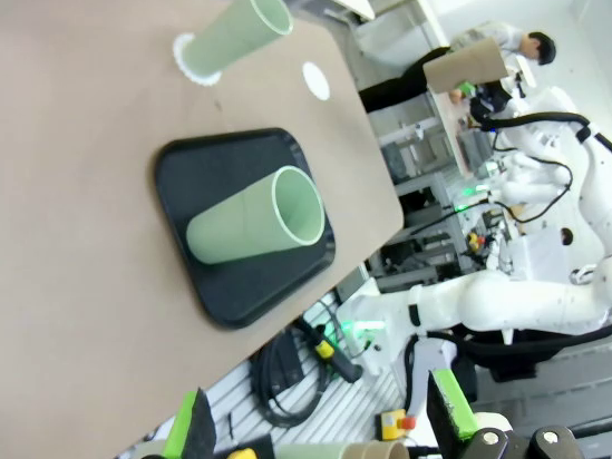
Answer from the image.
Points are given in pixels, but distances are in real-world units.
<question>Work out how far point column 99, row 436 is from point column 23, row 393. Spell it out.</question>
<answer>nine centimetres</answer>
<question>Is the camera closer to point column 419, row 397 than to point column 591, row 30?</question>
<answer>yes</answer>
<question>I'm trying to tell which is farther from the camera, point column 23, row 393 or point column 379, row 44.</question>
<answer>point column 379, row 44</answer>
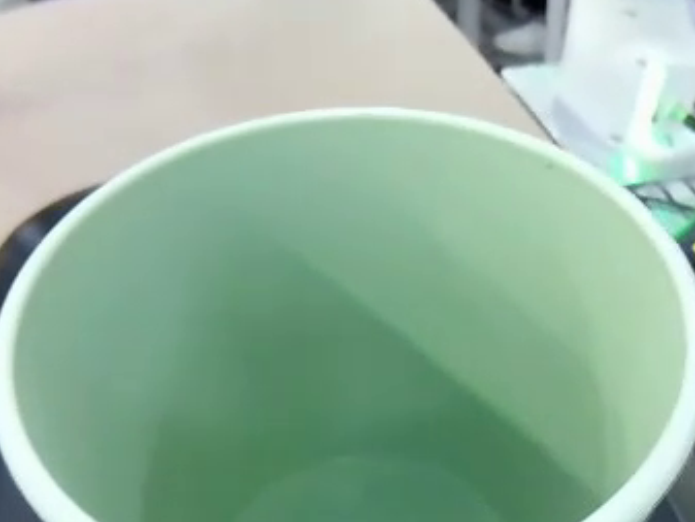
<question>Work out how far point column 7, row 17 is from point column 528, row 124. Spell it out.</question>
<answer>fifty-four centimetres</answer>
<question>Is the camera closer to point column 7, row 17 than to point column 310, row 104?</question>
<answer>no</answer>
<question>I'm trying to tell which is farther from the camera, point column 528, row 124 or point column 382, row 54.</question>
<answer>point column 382, row 54</answer>
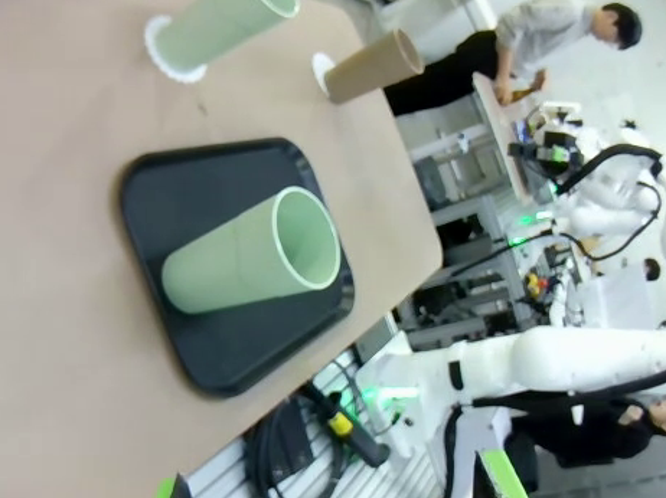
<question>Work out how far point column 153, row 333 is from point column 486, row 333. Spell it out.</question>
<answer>two hundred centimetres</answer>
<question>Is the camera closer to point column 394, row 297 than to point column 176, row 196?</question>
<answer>no</answer>
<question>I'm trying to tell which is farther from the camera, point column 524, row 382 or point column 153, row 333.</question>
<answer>point column 524, row 382</answer>
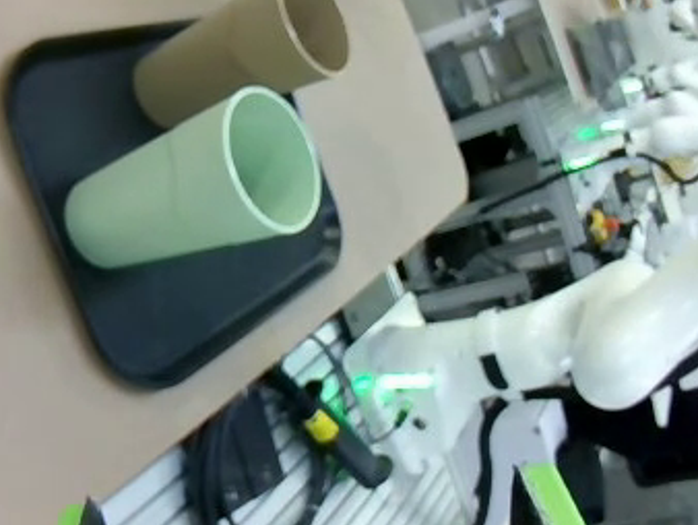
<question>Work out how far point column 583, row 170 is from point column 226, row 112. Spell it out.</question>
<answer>one hundred eighty-eight centimetres</answer>
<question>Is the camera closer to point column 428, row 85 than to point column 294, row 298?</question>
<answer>no</answer>
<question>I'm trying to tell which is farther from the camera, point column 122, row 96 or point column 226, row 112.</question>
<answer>point column 122, row 96</answer>
